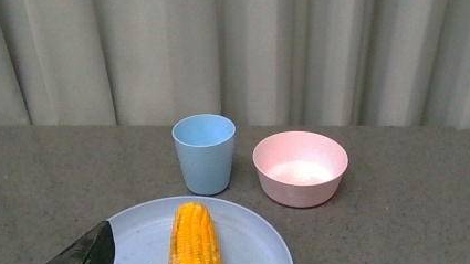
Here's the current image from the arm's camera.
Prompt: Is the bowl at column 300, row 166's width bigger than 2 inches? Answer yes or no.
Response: Yes

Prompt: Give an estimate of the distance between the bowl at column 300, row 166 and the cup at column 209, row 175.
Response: Roughly 5.3 inches in a straight line.

